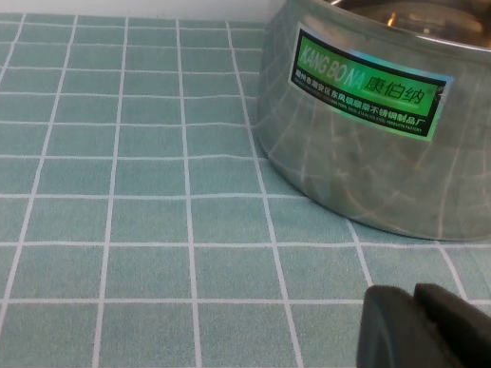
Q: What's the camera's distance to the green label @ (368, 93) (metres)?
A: Roughly 0.304 m from the viewpoint.
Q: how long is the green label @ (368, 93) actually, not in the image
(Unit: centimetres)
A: I'd guess 8.4 cm.
